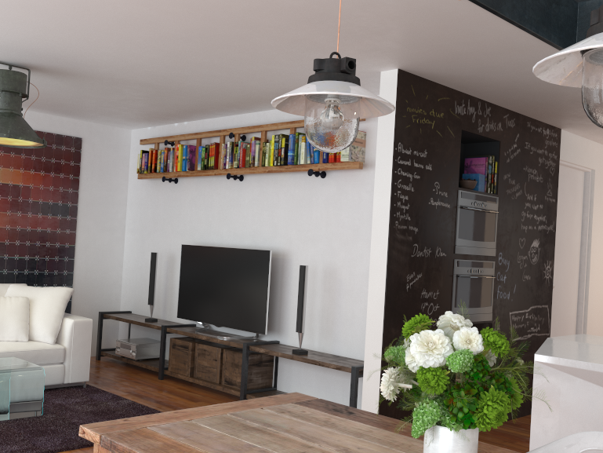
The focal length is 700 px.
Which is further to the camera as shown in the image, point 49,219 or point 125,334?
point 125,334

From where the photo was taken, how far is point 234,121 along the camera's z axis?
6490 mm

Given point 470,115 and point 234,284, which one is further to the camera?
point 234,284

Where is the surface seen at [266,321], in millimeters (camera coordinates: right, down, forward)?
(-294, 787, 5751)

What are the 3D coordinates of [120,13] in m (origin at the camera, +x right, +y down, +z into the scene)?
(-0.97, -1.14, 3.70)

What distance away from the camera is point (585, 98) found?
60.4 inches

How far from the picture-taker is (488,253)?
5.43 m

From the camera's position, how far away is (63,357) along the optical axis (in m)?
5.61

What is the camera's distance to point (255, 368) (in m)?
5.79

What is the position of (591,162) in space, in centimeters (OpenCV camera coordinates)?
(280, -62, 686)

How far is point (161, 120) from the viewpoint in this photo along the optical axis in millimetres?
6992

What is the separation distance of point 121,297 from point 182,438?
5845 mm

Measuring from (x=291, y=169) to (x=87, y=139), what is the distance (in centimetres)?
274

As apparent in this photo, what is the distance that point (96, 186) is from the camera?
7.40m

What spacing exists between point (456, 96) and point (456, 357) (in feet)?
12.2

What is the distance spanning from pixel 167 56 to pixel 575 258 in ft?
14.7

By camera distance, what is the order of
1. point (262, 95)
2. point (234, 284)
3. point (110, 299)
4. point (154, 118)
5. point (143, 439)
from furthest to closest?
point (110, 299), point (154, 118), point (234, 284), point (262, 95), point (143, 439)

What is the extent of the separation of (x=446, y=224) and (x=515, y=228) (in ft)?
3.39

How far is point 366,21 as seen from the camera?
3.65 meters

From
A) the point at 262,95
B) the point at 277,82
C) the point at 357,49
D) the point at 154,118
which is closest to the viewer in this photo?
the point at 357,49

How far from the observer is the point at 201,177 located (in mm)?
6772

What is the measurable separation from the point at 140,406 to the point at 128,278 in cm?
253

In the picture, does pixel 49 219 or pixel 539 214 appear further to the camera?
pixel 49 219
